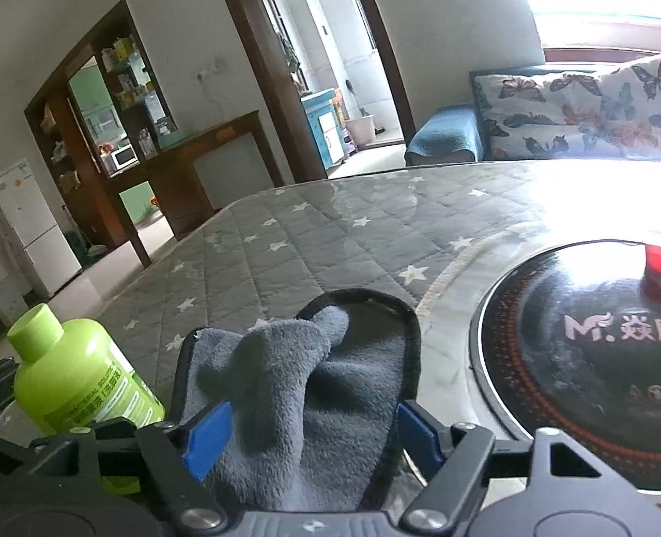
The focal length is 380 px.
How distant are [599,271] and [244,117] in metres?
2.225

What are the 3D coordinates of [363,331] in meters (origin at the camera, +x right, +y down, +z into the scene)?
(0.021, 0.039, 0.239)

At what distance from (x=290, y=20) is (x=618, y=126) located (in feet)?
11.256

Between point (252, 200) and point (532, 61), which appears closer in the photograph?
point (252, 200)

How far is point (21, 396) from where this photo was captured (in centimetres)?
13.3

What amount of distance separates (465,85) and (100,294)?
9.176ft

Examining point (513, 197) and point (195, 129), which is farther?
point (195, 129)

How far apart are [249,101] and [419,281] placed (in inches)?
89.16

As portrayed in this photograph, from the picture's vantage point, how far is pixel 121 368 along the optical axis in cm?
16.5

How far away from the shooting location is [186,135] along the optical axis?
8.168 feet

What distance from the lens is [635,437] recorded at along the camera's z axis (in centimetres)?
12.1

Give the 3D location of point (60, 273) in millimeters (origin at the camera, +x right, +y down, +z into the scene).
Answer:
(-2517, -29, 2969)

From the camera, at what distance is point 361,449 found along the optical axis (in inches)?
6.44

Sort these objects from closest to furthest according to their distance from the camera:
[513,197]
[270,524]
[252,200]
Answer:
[270,524]
[513,197]
[252,200]

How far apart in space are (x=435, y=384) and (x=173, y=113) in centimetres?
279.5

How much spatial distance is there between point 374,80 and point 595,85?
116.87 inches

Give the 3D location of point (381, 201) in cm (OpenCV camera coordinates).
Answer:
(6.0, -7.8, 44.3)

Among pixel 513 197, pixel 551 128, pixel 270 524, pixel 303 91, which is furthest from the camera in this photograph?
pixel 303 91

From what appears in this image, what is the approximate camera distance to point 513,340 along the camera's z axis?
0.660 feet

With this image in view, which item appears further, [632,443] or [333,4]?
[333,4]

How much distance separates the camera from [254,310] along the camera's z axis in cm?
31.5

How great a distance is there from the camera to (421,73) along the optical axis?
5.653 feet

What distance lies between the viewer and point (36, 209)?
9.149ft
